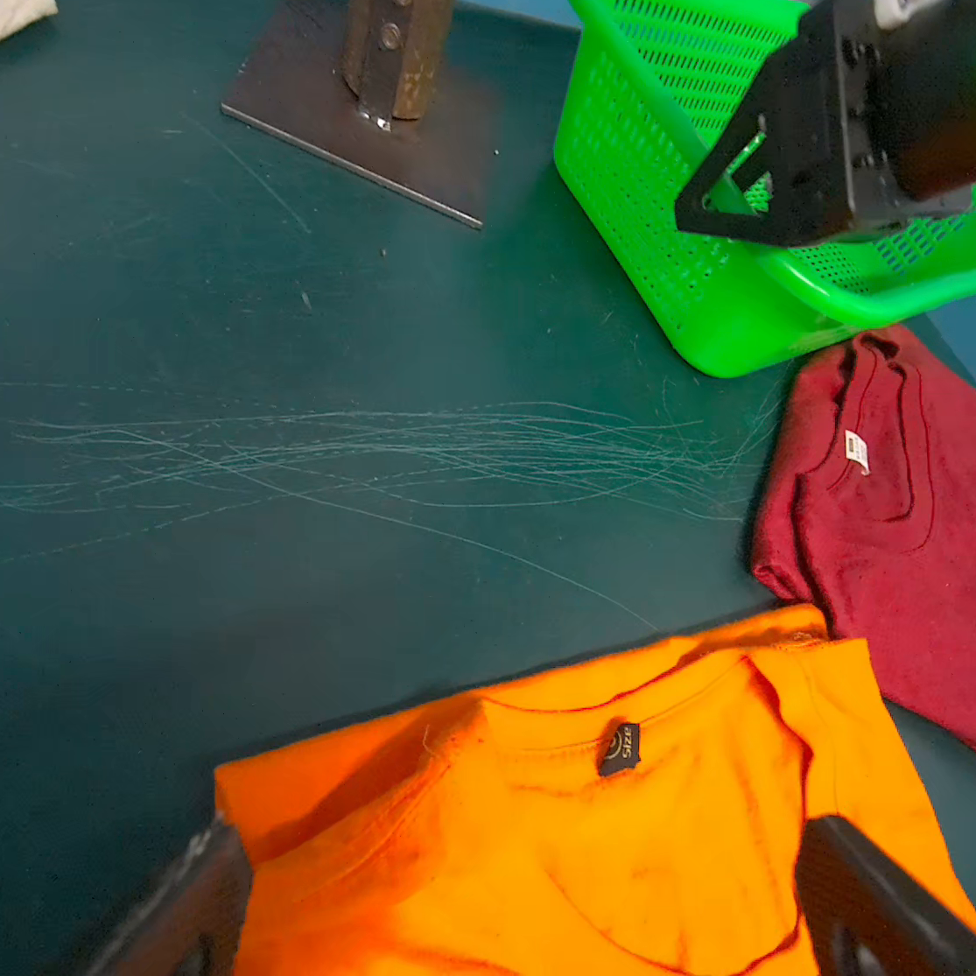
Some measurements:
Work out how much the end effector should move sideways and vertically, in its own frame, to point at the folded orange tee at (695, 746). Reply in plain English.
In the tool frame, pointing the fingers straight at the folded orange tee at (695, 746) calls for a shift of 0.067 m right and 0.105 m down.
